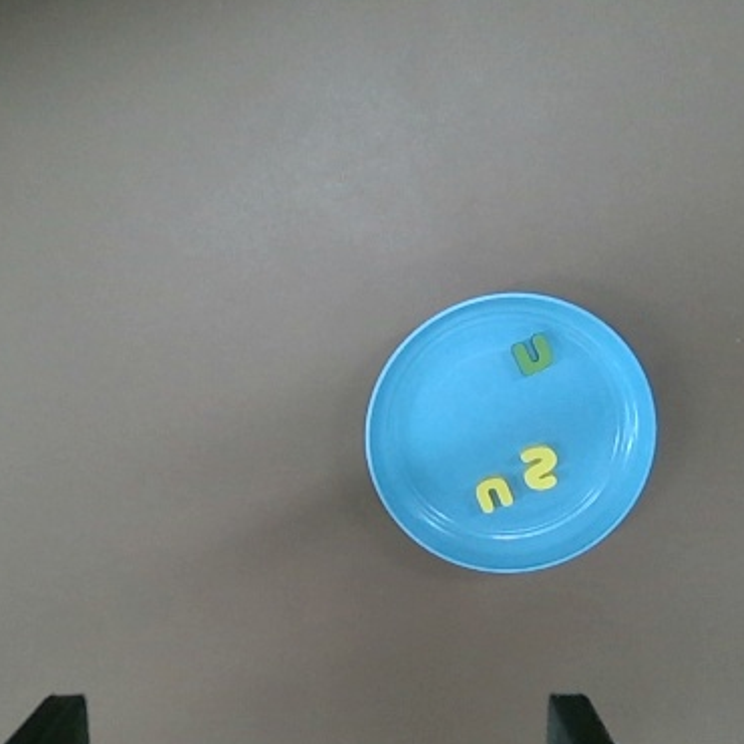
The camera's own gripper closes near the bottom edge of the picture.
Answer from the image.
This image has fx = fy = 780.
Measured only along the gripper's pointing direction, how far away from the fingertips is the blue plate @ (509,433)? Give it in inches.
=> 15.3 in
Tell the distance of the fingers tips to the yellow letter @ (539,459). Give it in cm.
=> 40.7 cm
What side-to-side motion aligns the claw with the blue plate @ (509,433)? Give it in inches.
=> Right by 4.2 in
